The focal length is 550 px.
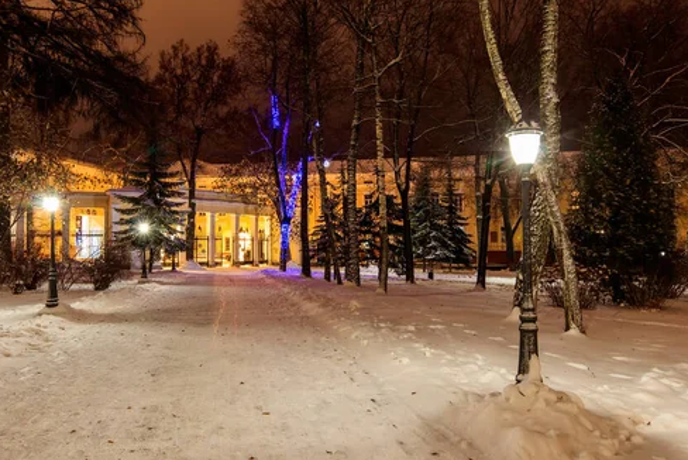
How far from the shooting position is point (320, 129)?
83.7 feet

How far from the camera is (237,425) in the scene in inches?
228

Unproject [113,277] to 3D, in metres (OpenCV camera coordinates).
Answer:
(-9.89, 2.02, 23.69)

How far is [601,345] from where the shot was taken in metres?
9.75

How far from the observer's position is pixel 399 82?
2378 centimetres

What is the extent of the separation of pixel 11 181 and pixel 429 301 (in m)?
11.4

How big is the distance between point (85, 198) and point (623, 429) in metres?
39.8

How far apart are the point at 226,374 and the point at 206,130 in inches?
1318

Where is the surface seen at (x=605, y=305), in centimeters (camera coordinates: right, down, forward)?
(764, 220, 1634)

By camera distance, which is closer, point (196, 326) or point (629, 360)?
point (629, 360)

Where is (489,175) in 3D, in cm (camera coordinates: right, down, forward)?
(571, -213, 2181)

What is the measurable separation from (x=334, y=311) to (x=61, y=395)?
7.71 m

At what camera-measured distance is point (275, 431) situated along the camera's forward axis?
5.67 meters

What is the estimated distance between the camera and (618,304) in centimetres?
1625

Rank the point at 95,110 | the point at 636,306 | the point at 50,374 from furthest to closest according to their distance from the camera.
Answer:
the point at 95,110, the point at 636,306, the point at 50,374

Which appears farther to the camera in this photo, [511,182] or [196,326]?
[511,182]

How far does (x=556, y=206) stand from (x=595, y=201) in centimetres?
689

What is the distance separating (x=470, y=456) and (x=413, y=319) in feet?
22.1

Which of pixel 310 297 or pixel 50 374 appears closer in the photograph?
pixel 50 374

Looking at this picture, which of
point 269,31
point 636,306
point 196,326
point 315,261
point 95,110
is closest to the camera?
point 196,326

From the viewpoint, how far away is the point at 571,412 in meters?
5.67

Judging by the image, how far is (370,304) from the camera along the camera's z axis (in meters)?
14.4

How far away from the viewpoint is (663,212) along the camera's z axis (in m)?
16.5
